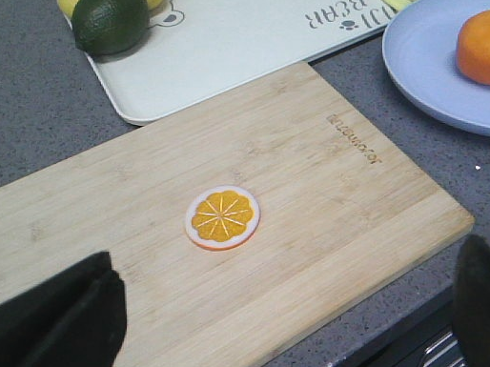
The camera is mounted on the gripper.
**Which way should the wrist camera pan, left or right, to bring the wooden cutting board at (354,214) to the middle of the image?**
right

**Rotate the picture so its right edge becomes the top. Is the orange slice at (222,216) now below or above the dark green lime at (111,18)?**
above

**If a pointer moved straight across the picture from right to left, would it pass the dark green lime at (111,18) before the orange slice at (222,216)?**
no

**If a spotlight crossed the photo starting at the right edge, would it light the wooden cutting board at (354,214) before or after lighting the centre?**
before

